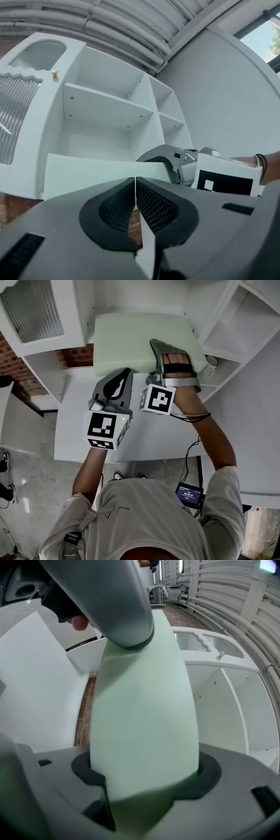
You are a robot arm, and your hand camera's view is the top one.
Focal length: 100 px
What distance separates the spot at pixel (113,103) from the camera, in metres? About 0.358 metres
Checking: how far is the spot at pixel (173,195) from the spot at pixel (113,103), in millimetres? About 369 millimetres
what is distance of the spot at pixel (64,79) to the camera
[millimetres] About 224 millimetres
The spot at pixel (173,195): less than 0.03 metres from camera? No
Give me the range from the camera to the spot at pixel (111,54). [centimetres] About 90.2 centimetres
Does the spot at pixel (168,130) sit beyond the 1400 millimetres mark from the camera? No
